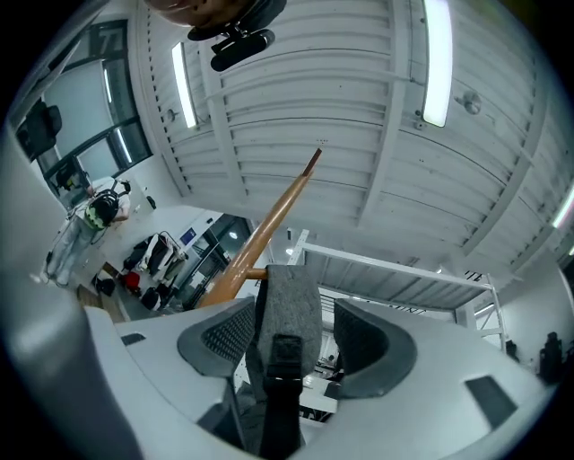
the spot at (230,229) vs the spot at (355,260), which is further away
spot at (230,229)

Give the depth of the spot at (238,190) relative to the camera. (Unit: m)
2.09

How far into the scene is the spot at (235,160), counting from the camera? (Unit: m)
1.83

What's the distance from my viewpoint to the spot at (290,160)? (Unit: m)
1.62

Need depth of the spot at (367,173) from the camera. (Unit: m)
1.38

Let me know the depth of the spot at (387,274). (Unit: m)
0.86

